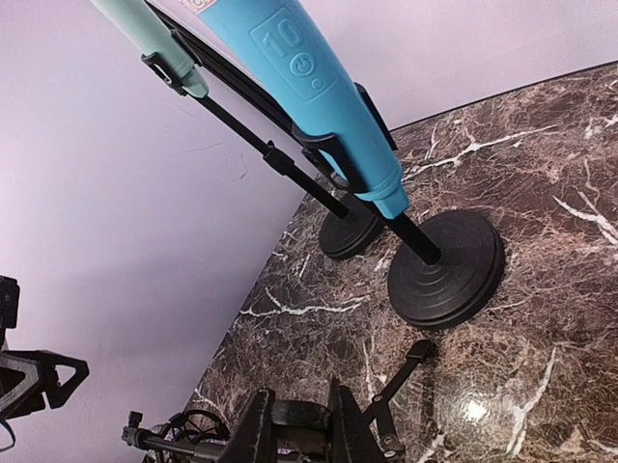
What's the spatial distance between the point at (32, 244) and the point at (222, 233) (m)?

0.351 m

How far would I have to move to get from the point at (448, 173) to the point at (505, 151) in a straight line (m)?

0.071 m

which one is more distant the point at (262, 285) or the point at (448, 173)

the point at (262, 285)

Not the pixel distance, the real one: how far is the point at (262, 285) from the point at (385, 341) (m)?

0.305 m

Which lies at the greater depth: the point at (467, 156) or the point at (32, 244)?

the point at (32, 244)

What is the distance between the camera and the point at (222, 233) (m)?

0.603 m

How far does the point at (385, 341) lie from the point of view of this shot (m)?

0.276 m

